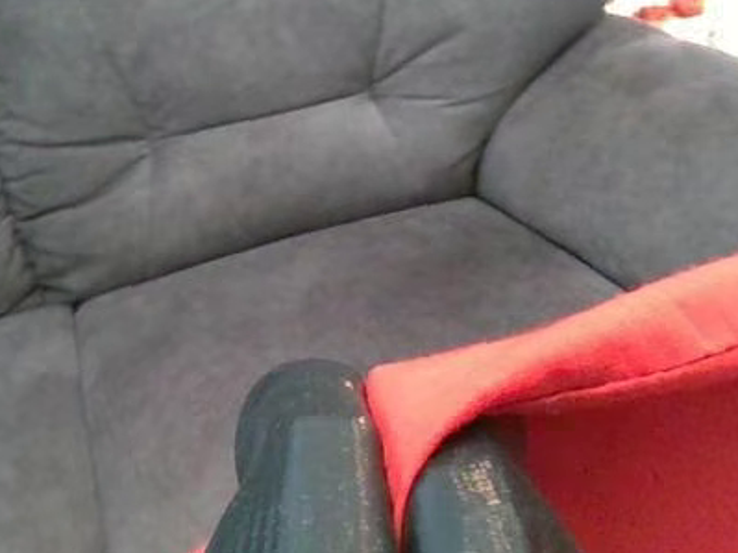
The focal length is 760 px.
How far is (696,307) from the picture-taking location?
8.0cm

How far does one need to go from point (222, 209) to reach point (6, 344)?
0.811 ft

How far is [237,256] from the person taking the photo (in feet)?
2.546

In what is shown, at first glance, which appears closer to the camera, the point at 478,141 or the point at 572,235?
the point at 572,235

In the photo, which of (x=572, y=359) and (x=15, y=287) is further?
(x=15, y=287)

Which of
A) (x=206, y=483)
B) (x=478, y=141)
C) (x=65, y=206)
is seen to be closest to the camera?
(x=206, y=483)

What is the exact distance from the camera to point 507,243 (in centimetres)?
76.3

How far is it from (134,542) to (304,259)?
1.171ft

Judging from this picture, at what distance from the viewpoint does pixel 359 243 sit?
0.778m

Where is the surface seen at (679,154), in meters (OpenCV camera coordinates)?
(0.268, -0.104, 0.682)

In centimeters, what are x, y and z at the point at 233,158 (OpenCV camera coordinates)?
(-13.8, -11.9, 76.6)

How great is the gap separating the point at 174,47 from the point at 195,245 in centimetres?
19.1

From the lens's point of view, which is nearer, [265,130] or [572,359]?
[572,359]

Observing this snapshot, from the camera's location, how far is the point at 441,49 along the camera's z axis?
818 millimetres

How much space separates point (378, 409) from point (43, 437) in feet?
1.799

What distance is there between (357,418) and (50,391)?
0.601 meters

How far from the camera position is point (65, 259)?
73.8 centimetres

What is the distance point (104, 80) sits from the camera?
71.2 cm

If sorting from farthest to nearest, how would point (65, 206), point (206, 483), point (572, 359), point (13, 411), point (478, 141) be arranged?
1. point (478, 141)
2. point (65, 206)
3. point (13, 411)
4. point (206, 483)
5. point (572, 359)

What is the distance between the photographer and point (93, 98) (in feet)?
2.340

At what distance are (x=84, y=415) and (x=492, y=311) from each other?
1.149ft

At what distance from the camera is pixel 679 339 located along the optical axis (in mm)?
77

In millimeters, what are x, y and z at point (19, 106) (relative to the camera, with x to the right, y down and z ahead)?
(-329, -160, 698)
